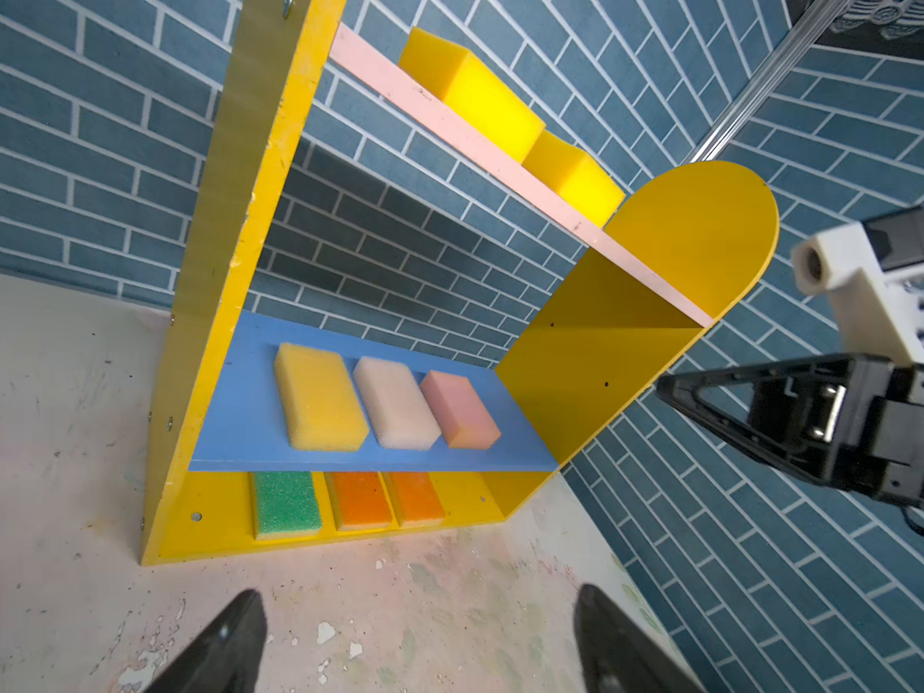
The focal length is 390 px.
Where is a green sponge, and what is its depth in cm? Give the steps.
Pixel: (287, 503)
Opposite edges: (254, 506), (318, 501)
Apparent size = √((318 - 254)² + (506 - 501)²) = 64 px
Actual size ≈ 6.8 cm
Depth = focal length × actual size / apparent size = 390 × 6.8 / 64 = 41.4 cm
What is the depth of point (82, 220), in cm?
50.8
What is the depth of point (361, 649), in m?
0.40
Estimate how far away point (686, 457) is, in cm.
75.6
